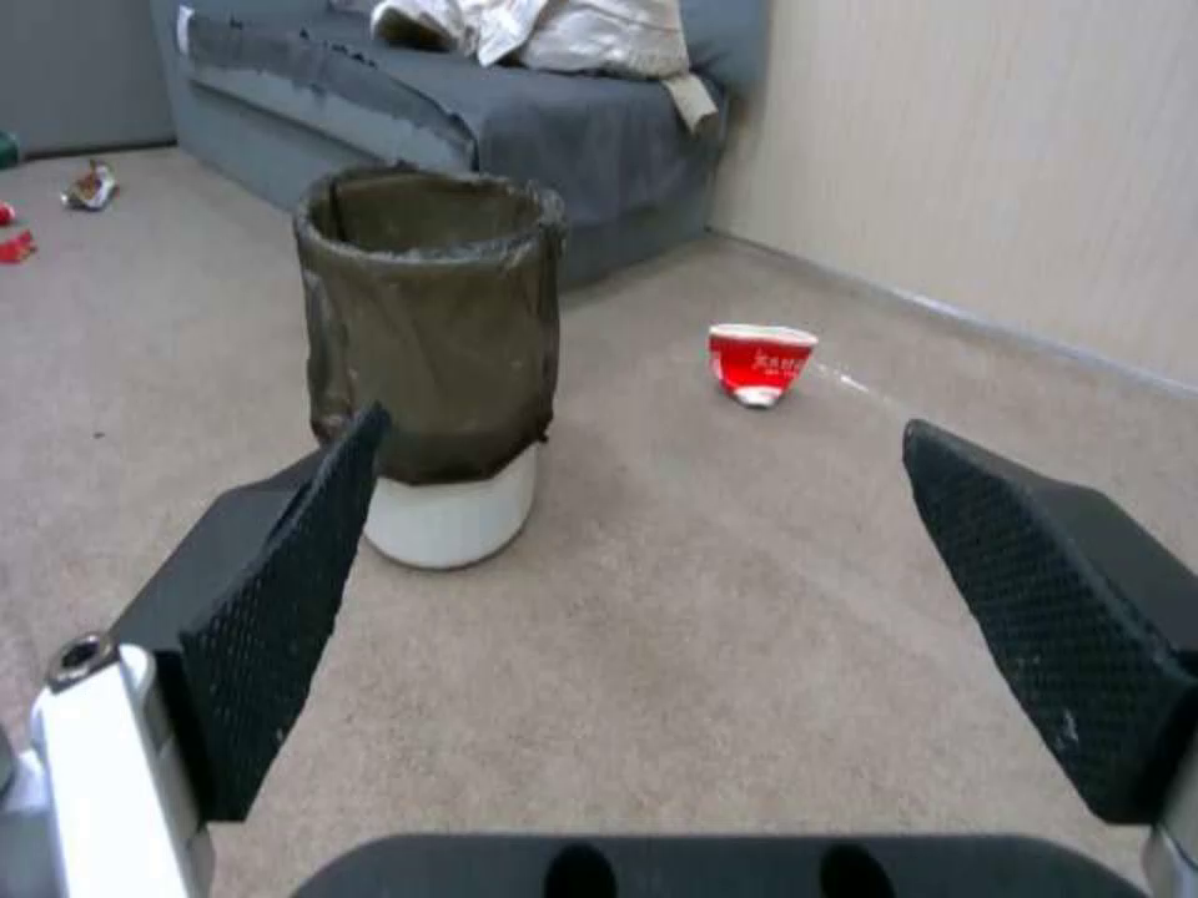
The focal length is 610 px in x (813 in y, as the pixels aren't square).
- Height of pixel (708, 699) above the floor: 0 mm.
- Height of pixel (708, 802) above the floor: 0 mm.
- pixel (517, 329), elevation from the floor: 194 mm.
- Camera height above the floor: 398 mm.
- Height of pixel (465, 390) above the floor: 157 mm.
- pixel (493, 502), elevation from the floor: 56 mm.
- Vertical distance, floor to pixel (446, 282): 236 mm.
